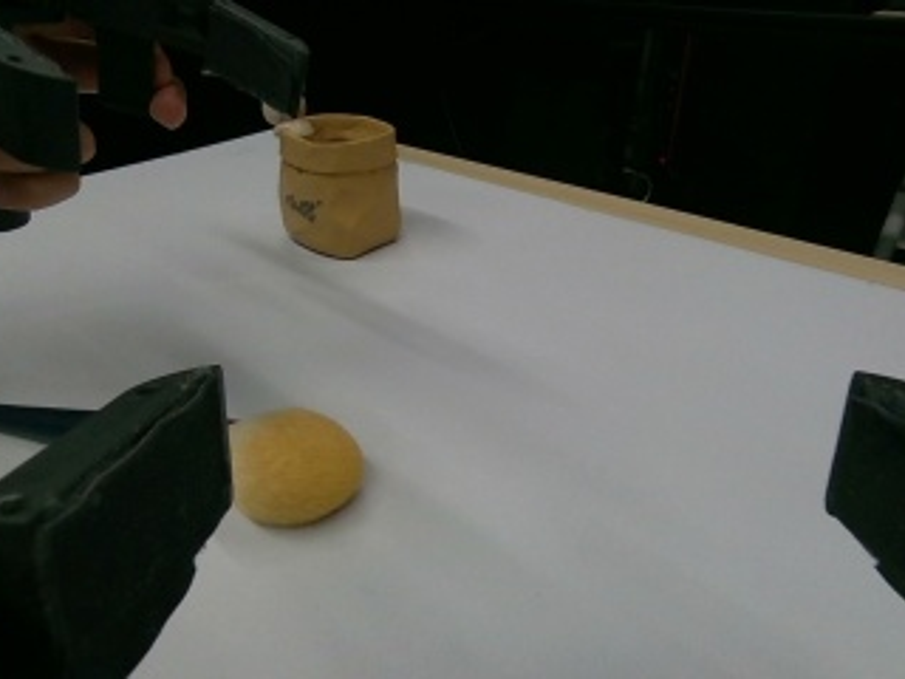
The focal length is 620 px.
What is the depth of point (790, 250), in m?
0.47
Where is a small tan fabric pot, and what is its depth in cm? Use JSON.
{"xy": [340, 176], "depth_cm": 38.4}
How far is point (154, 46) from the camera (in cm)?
21.8
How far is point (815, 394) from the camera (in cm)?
28.6
